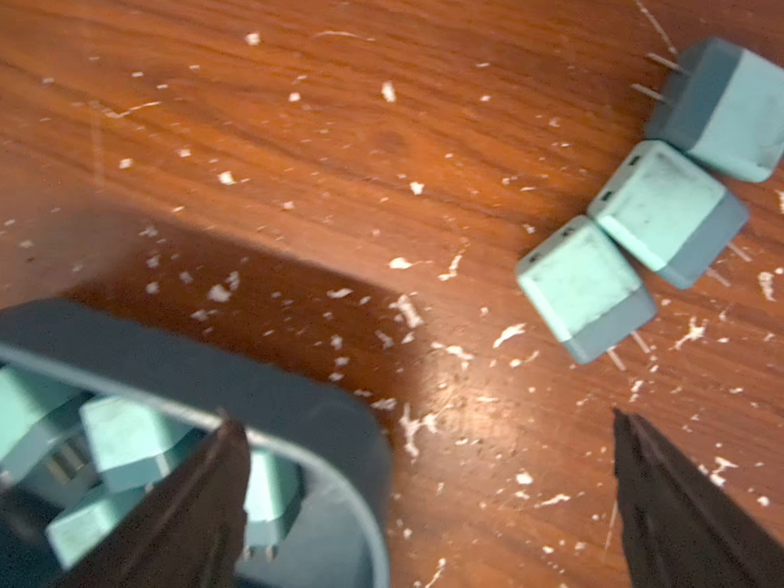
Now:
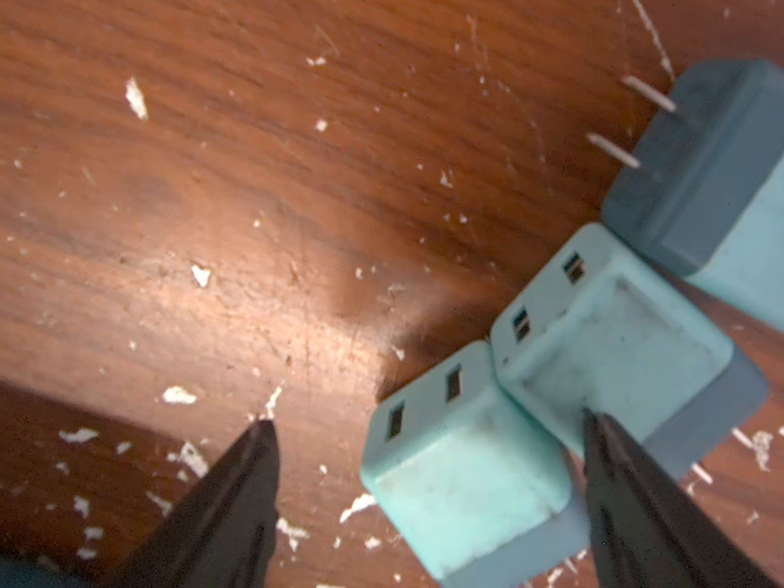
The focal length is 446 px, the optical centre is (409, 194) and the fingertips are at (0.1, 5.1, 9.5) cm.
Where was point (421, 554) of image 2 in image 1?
[556, 325]
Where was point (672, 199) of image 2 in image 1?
[677, 111]
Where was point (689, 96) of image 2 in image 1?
[684, 61]
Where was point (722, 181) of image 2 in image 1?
[701, 95]
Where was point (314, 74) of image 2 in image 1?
[482, 71]
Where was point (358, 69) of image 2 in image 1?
[505, 67]
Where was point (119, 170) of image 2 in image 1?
[377, 130]
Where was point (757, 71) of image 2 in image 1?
[712, 42]
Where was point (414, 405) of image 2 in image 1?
[543, 249]
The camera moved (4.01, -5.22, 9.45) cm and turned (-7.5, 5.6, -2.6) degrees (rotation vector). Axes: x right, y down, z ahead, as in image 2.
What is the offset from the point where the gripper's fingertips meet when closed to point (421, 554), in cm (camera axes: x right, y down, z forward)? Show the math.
In image 1: (556, 325)
Lens distortion: small
Without the rotation = (556, 325) rotated by (7.5, -5.6, 2.6) degrees = (501, 266)
Shift in y = 266 - 554 = -288 px
Pixels from centre = 266 - 194 = 72 px
Depth = (focal length · move down - pixels from centre · move ahead) / shift = (446 · (-5.22) - 72 · 9.45) / (-288) = (-2328.12 - 680.4) / (-288) = -3008.52 / (-288) = 10.4 cm
Right of the camera ≈ 0.3 cm
Down from the camera ≈ 7.8 cm
From the fingertips = (right, down, depth) - fingertips = (0.3, 7.8, 10.4) - (0.1, 5.1, 9.5) = (0.2, 2.7, 0.9) cm
If I closed now, would that point be between the fingertips? no
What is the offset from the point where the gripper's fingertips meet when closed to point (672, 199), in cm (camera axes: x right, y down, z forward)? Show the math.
In image 1: (677, 111)
Lens distortion: small, but non-square pixels can throw off triangulation
Estimated depth ≈ 8.8 cm
Right of the camera = (x - centre x) · depth / focal length = (672 - 409) · 8.8 / 446 = 5.2 cm
Down from the camera = (y - centre y) · depth / focal length = (199 - 194) · 8.8 / 446 = 0.1 cm
From the fingertips = (right, down, depth) - fingertips = (5.2, 0.1, 8.8) - (0.1, 5.1, 9.5) = (5.1, -5.0, -0.7) cm
If I closed now, would that point be between the fingertips? no
